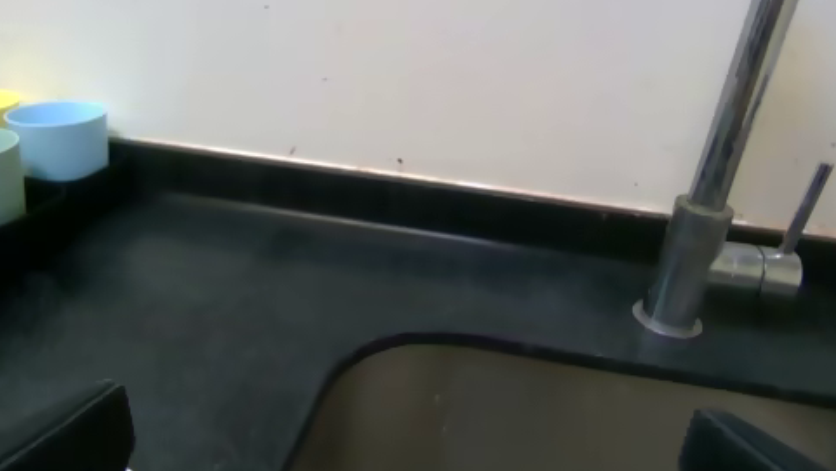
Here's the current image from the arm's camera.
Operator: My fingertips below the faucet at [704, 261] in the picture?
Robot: Yes.
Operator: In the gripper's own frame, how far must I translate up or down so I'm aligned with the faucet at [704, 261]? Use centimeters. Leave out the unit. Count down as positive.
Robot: 12.9
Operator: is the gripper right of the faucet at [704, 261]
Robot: No.
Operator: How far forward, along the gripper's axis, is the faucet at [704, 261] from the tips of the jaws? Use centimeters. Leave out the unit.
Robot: 26.4
